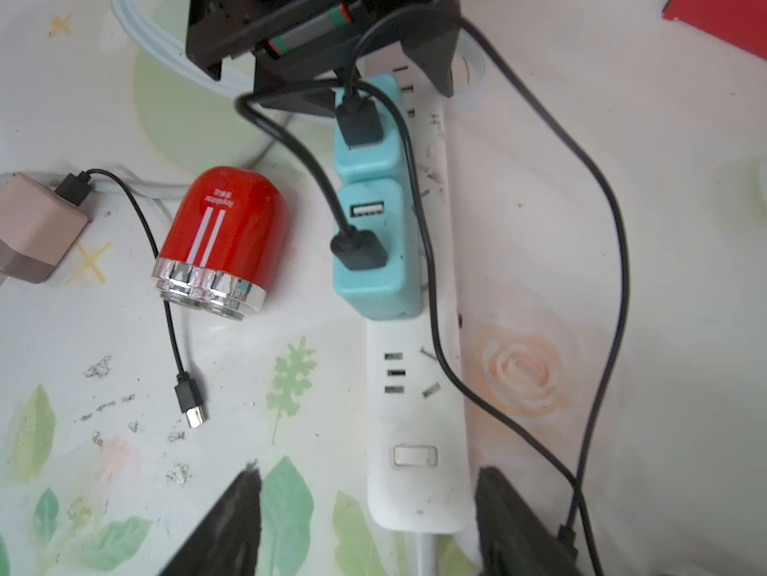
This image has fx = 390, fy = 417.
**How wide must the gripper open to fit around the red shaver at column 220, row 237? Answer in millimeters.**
54 millimeters

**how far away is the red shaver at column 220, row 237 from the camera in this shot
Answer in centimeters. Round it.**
19 centimeters

